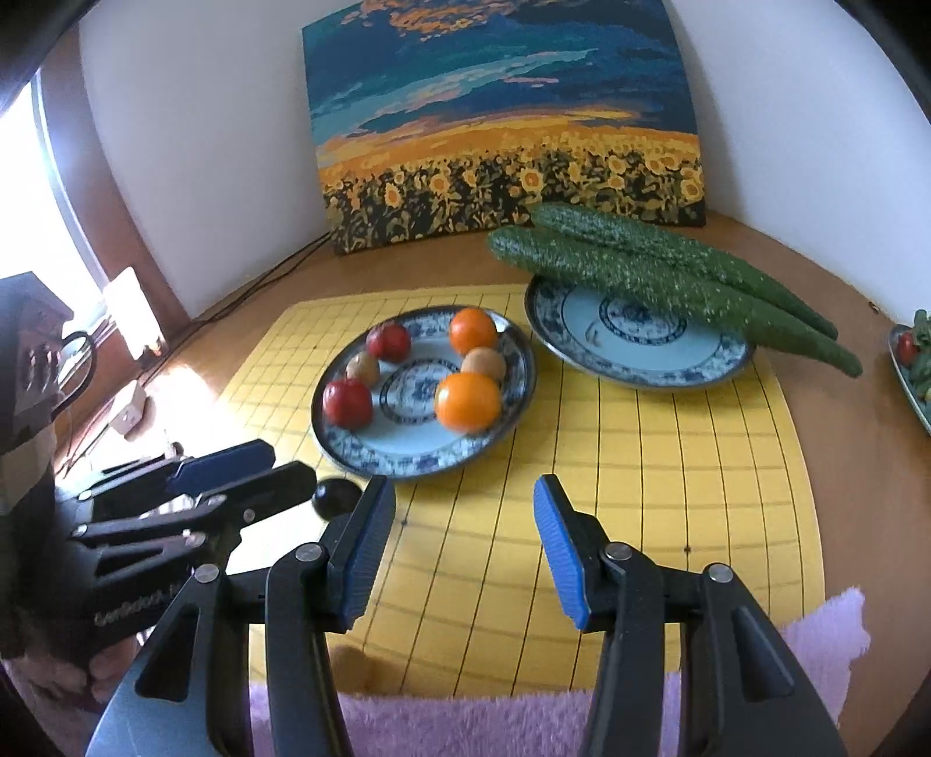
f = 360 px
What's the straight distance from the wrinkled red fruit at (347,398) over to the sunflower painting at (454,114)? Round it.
~36 centimetres
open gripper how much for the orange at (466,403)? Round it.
~3 centimetres
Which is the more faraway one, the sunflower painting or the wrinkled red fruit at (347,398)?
the sunflower painting
